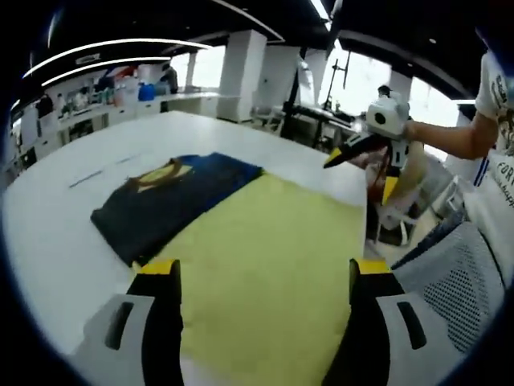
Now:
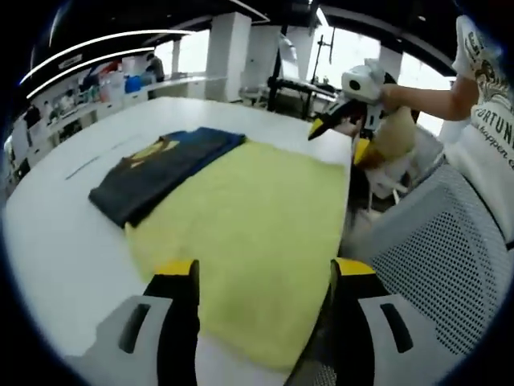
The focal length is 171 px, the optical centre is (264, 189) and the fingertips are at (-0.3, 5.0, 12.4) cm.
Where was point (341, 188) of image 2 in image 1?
[359, 231]
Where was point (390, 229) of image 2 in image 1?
[408, 282]
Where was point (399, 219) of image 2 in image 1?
[418, 273]
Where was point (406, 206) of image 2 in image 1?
[426, 261]
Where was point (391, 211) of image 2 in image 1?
[411, 263]
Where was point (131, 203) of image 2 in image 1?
[137, 238]
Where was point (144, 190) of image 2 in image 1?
[152, 224]
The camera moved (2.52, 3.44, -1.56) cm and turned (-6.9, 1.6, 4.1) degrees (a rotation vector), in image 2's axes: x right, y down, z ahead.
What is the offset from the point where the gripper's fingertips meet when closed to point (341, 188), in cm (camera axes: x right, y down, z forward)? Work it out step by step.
Match in image 1: (359, 231)
Lens distortion: too large to triangulate
Estimated depth ~ 29.1 cm
Right of the camera ~ 14.2 cm
Down from the camera ~ -0.2 cm
From the fingertips = (right, down, depth) - fingertips = (14.2, -0.2, 29.1) - (-0.3, 5.0, 12.4) = (14.5, -5.2, 16.7) cm
Between the fingers? no
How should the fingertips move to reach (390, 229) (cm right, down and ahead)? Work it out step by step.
Match in image 1: (408, 282)
Lens distortion: too large to triangulate
Estimated depth ~ 14.7 cm
Right of the camera ~ 14.0 cm
Down from the camera ~ 4.4 cm
From the fingertips = (right, down, depth) - fingertips = (14.0, 4.4, 14.7) - (-0.3, 5.0, 12.4) = (14.3, -0.6, 2.3) cm
Between the fingers? no
